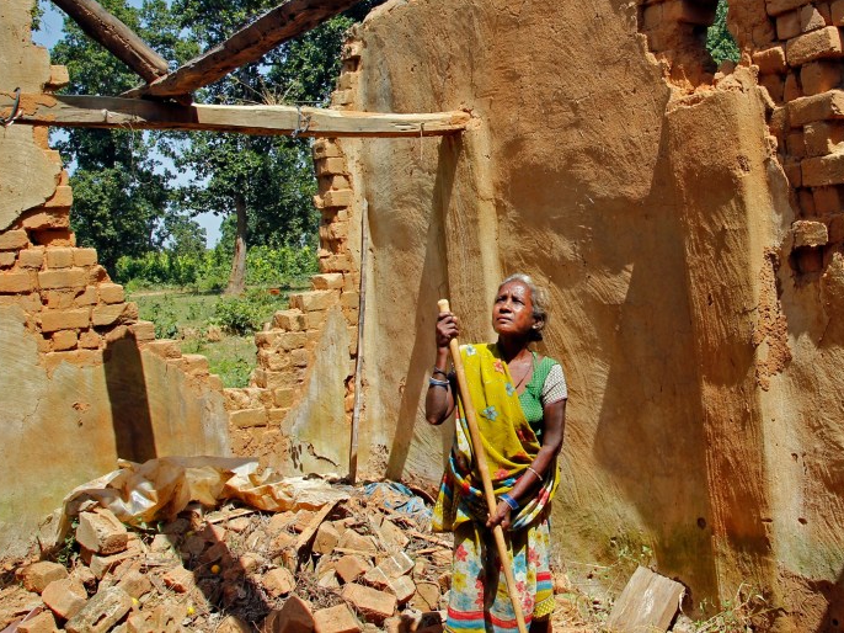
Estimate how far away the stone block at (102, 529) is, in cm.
578.5
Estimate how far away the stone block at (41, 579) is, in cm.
568.0
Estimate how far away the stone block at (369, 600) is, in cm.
536.7
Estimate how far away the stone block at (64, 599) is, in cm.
543.2
